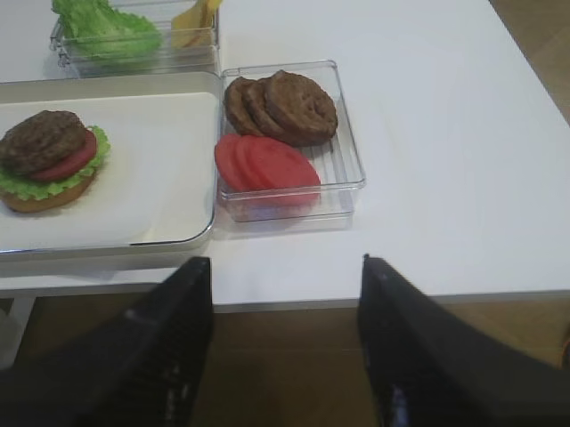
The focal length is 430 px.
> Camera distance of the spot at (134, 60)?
It's roughly 54.4 centimeters from the lens.
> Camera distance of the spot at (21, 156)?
It's roughly 43.1 centimeters from the lens.
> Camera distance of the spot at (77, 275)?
It's roughly 40.0 centimeters from the lens.
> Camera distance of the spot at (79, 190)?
It's roughly 44.8 centimeters from the lens.
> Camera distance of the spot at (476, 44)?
It's roughly 60.0 centimeters from the lens.
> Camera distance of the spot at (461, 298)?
It's roughly 37.8 centimeters from the lens.
